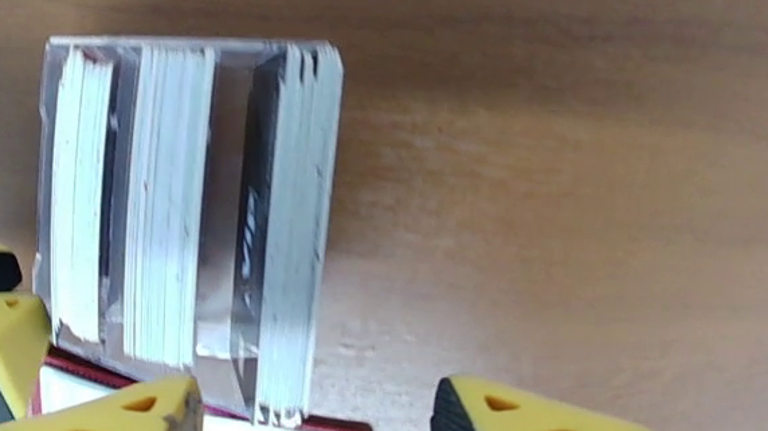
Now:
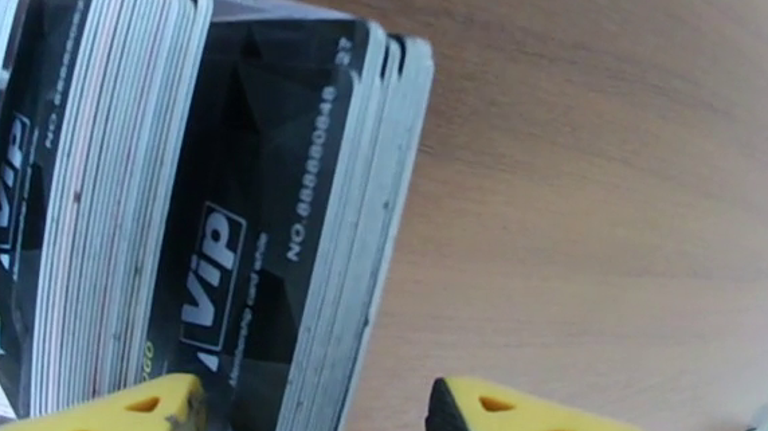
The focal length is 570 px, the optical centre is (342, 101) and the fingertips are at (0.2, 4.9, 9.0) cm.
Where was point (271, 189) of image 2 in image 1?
[262, 170]
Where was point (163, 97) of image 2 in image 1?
[191, 119]
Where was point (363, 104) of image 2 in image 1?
[292, 99]
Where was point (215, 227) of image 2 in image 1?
[250, 203]
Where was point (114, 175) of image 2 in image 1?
[166, 170]
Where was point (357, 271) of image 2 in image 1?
[303, 219]
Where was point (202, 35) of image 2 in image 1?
[210, 75]
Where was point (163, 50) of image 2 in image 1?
[187, 88]
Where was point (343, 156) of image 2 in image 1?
[279, 140]
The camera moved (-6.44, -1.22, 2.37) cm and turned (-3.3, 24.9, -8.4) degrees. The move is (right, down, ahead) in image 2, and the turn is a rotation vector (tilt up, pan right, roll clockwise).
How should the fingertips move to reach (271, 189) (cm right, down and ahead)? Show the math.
Match in image 1: (262, 170)
Lens distortion: small
Corrected for the turn = (262, 170) rotated by (3.3, -24.9, 8.4) degrees = (-34, 111)
Parallax in x = -34 - 271 = -305 px
Pixels from centre = -34 - 342 = -376 px
Depth = (focal length * move right - pixels from centre * move ahead) / parallax = (570 * (-6.44) - (-376) * 2.37) / (-305) = (-3670.8 - (-891.12)) / (-305) = -2779.68 / (-305) = 9.1 cm
Right of the camera = (x - centre x) * depth / focal length = (271 - 342) * 9.1 / 570 = -1.1 cm
Down from the camera = (y - centre y) * depth / focal length = (189 - 101) * 9.1 / 570 = 1.4 cm
Offset = (right, down, depth) - fingertips = (-1.1, 1.4, 9.1) - (0.2, 4.9, 9.0) = (-1.3, -3.5, 0.1) cm
Between the fingers? no
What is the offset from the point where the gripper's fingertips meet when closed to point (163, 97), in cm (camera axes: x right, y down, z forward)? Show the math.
Match in image 1: (191, 119)
Lens distortion: small
Corrected for the turn = (191, 119) rotated by (3.3, -24.9, 8.4) degrees = (-130, 36)
Parallax in x = -130 - 163 = -293 px
Pixels from centre = -130 - 342 = -472 px
Depth = (focal length * move right - pixels from centre * move ahead) / parallax = (570 * (-6.44) - (-472) * 2.37) / (-293) = (-3670.8 - (-1118.64)) / (-293) = -2552.16 / (-293) = 8.7 cm
Right of the camera = (x - centre x) * depth / focal length = (163 - 342) * 8.7 / 570 = -2.7 cm
Down from the camera = (y - centre y) * depth / focal length = (97 - 101) * 8.7 / 570 = -0.1 cm
Offset = (right, down, depth) - fingertips = (-2.7, -0.1, 8.7) - (0.2, 4.9, 9.0) = (-2.9, -5.0, -0.3) cm
Between the fingers? no
